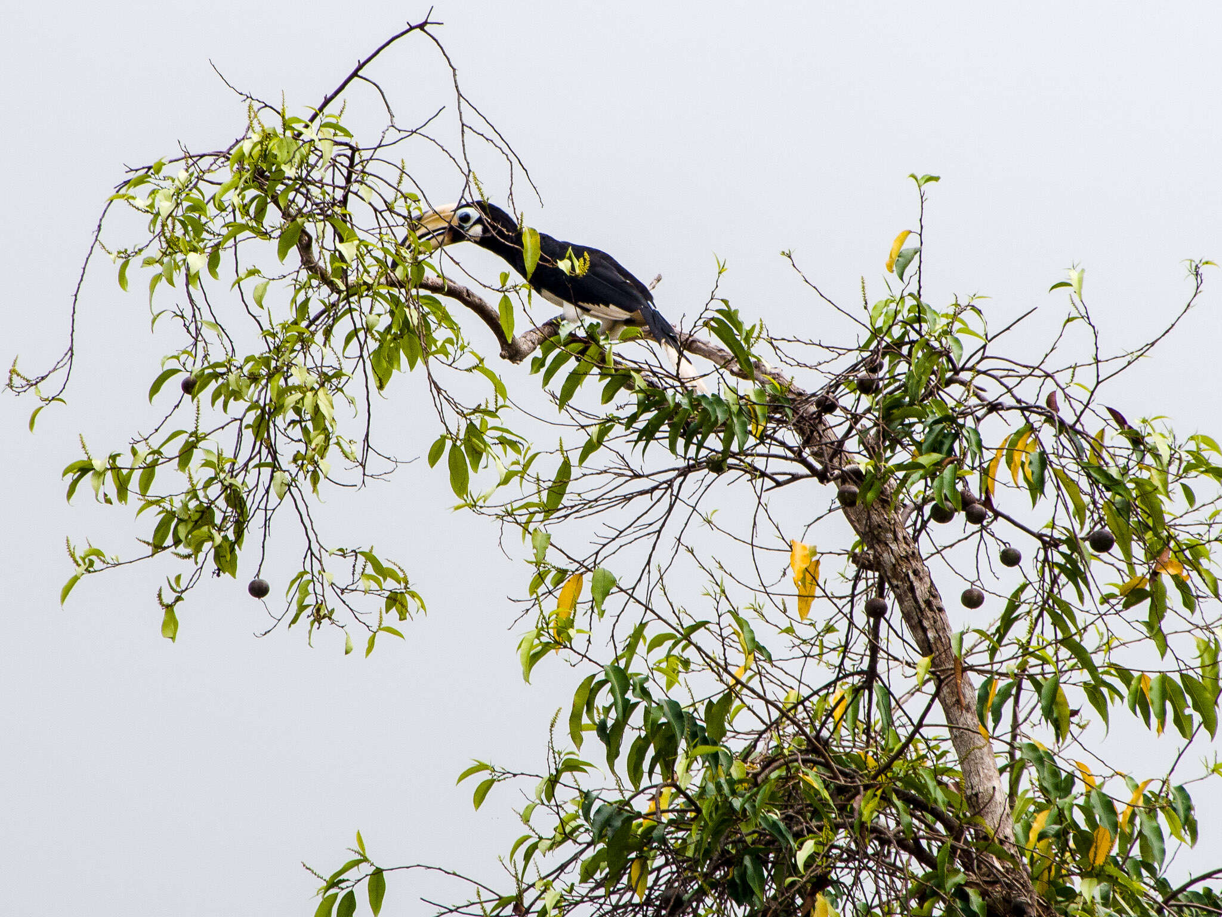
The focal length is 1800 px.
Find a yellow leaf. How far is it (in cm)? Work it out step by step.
Location: (804, 575)
Edges: (801, 542), (805, 619)
Apparent size = sqrt((805 - 801)**2 + (619 - 542)**2) = 77 px
Actual size ~ 14.5 cm
Distance from the camera = focal length * actual size / apparent size = 1800 * 14.5 / 77 = 339.0 cm
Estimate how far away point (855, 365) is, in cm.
348.7
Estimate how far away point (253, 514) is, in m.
3.48
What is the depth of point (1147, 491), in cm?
314.0
